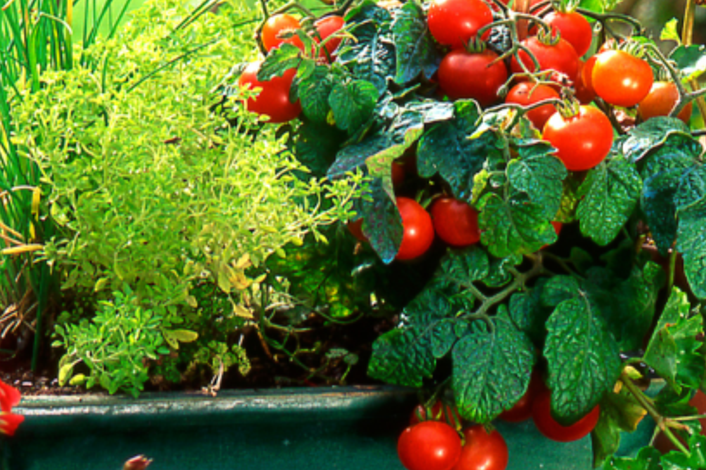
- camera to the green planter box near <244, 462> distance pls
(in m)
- 0.958 m
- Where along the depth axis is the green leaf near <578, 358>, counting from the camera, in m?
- 0.942 m
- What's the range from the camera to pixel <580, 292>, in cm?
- 96.5 cm
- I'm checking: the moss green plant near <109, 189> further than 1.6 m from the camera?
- no
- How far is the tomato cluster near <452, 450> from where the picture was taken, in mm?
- 946 mm
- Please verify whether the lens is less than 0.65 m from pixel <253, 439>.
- no
